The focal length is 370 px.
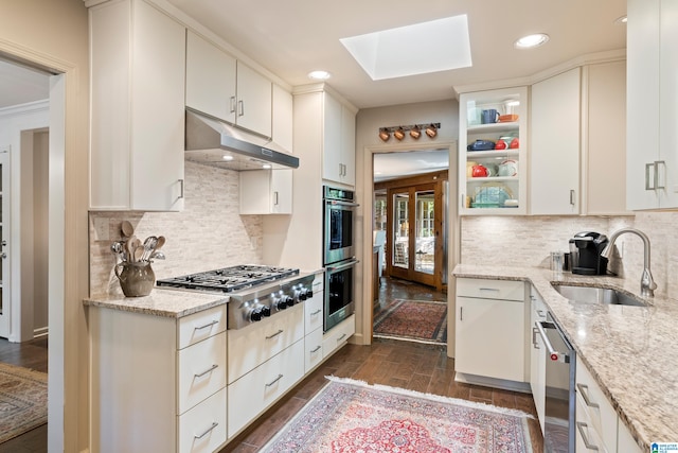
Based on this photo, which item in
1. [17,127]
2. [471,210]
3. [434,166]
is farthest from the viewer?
[434,166]

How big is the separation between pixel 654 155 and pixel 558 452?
4.27 ft

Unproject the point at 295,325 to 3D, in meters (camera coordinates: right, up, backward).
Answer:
(-0.33, -0.73, -2.75)

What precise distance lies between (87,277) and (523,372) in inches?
118

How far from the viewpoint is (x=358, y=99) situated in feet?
12.1

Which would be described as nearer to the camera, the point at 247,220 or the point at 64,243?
the point at 64,243

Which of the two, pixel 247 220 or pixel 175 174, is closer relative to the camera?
pixel 175 174

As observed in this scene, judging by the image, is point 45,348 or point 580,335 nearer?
point 580,335

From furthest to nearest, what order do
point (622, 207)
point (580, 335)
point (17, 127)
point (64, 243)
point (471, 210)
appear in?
1. point (17, 127)
2. point (471, 210)
3. point (622, 207)
4. point (64, 243)
5. point (580, 335)

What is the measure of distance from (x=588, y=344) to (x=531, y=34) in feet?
6.64

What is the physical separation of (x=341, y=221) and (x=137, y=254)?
6.19 ft

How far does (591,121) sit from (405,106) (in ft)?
5.56

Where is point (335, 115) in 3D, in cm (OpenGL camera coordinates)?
(-3, 105, -349)

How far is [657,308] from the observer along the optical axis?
183cm

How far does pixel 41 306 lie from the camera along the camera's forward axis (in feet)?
14.0

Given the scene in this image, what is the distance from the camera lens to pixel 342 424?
7.91 feet

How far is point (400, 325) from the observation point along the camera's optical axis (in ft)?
15.6

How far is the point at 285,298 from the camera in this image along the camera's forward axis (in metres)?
2.50

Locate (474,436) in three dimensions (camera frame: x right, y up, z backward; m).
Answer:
(0.83, -1.29, -2.29)

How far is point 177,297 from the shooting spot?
2035 millimetres

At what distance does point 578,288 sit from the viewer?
2.51m

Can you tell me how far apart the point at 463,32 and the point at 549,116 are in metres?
0.98

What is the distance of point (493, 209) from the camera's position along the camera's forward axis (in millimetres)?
3248
